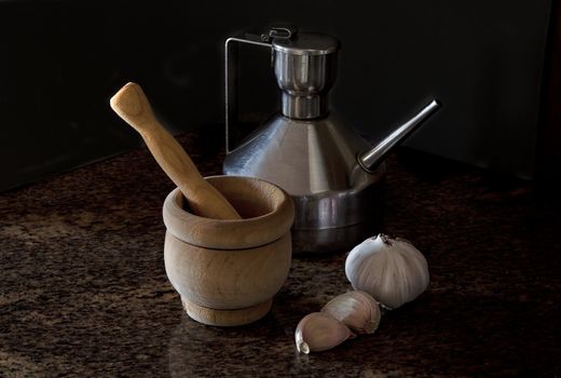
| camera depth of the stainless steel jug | 1.19 metres |
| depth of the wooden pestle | 1.09 metres |
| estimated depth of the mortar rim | 1.04 metres |
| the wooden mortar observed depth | 1.05 metres |
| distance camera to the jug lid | 1.19 metres |
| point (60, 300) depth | 1.12 metres |
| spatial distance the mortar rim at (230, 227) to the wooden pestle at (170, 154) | 0.08 metres |
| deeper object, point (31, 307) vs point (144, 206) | Point (144, 206) |
